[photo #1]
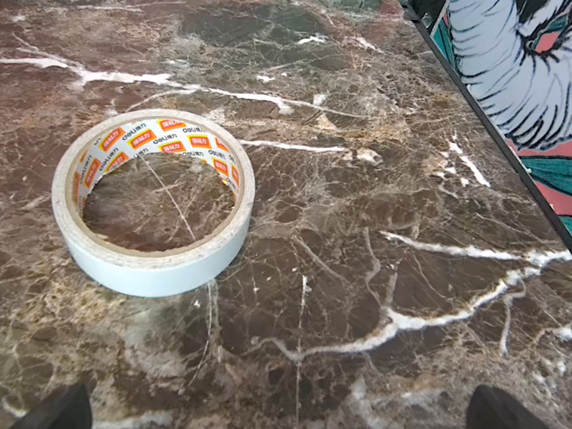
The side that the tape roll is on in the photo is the left.
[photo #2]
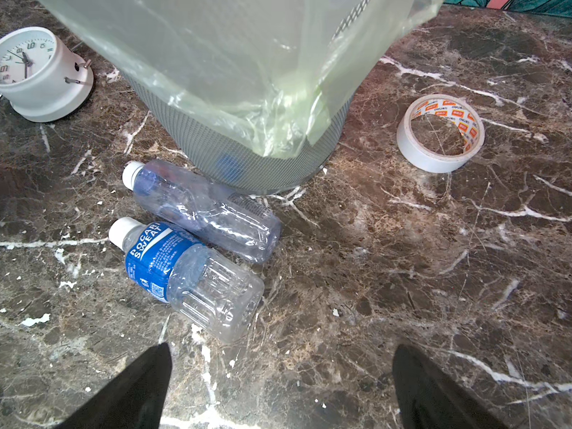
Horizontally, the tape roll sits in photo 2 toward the right.
